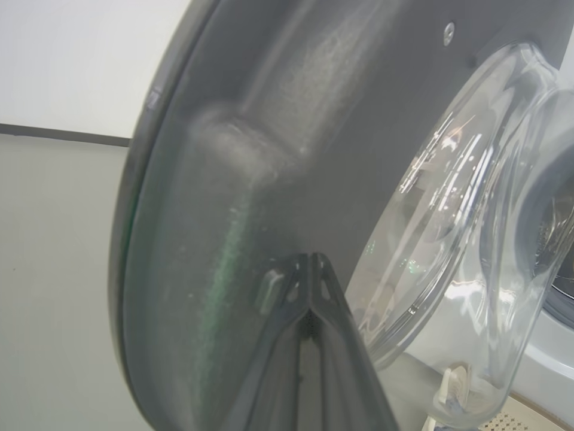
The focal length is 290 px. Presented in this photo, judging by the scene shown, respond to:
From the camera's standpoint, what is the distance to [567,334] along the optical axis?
394 millimetres

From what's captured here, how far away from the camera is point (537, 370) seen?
42.2cm

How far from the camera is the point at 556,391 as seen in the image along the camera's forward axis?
16.13 inches

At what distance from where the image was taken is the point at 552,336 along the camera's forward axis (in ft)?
1.330

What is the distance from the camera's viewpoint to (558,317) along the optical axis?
39.8 centimetres

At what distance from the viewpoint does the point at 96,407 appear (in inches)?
18.49
